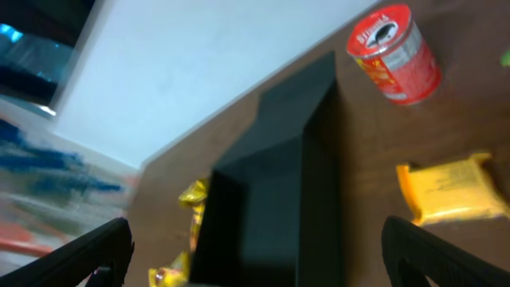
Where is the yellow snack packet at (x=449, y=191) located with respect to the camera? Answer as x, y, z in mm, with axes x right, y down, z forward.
178, 45, 232

